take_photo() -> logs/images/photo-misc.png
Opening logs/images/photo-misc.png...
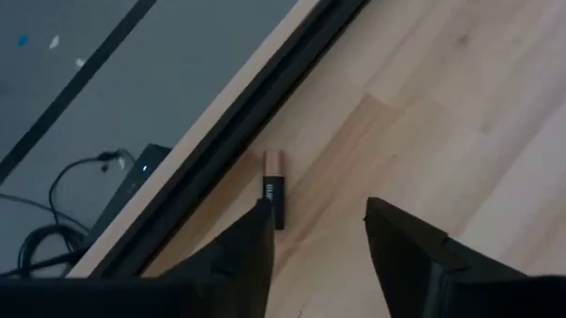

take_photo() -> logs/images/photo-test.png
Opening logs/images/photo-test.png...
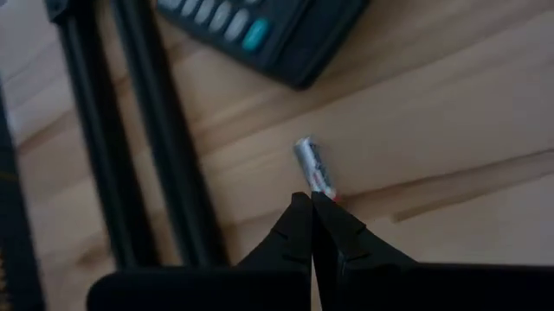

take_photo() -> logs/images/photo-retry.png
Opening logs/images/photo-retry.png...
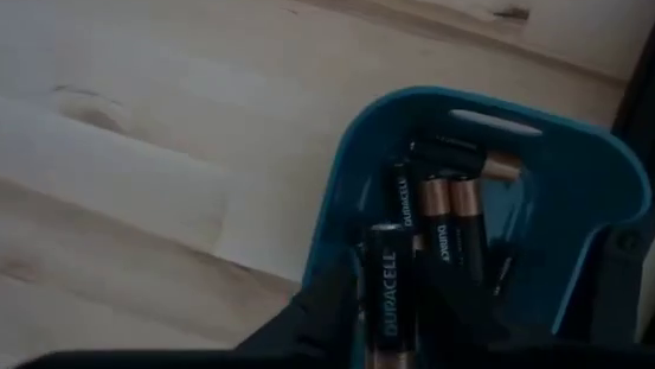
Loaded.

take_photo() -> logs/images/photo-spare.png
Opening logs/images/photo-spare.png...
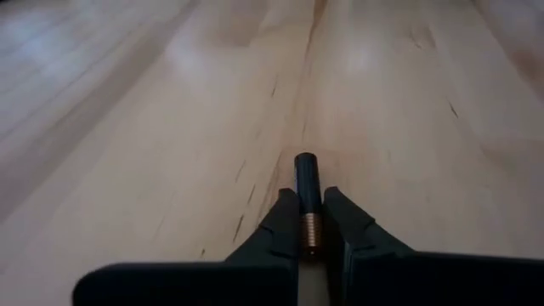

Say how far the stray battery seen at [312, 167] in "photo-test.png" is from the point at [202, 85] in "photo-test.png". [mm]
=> about 94 mm
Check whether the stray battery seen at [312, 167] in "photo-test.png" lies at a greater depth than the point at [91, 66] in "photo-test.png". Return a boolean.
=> false
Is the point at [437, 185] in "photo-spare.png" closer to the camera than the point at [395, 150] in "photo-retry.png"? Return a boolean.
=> true
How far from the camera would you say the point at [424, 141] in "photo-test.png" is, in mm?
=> about 141 mm
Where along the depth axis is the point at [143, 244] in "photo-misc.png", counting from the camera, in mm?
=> about 184 mm
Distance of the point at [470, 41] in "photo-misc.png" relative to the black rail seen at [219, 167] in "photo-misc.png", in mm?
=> about 175 mm
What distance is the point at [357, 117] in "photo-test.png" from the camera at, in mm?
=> about 153 mm
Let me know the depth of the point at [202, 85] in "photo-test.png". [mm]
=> about 186 mm
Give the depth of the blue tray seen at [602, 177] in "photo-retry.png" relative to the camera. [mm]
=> about 131 mm
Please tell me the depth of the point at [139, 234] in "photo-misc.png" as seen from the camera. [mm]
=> about 185 mm
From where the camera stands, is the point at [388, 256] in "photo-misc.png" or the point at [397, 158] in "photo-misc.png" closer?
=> the point at [388, 256] in "photo-misc.png"
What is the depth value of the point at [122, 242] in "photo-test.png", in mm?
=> about 182 mm
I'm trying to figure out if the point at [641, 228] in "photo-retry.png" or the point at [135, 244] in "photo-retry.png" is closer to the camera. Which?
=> the point at [641, 228] in "photo-retry.png"
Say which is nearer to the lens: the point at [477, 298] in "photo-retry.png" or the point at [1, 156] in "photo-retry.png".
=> the point at [477, 298] in "photo-retry.png"
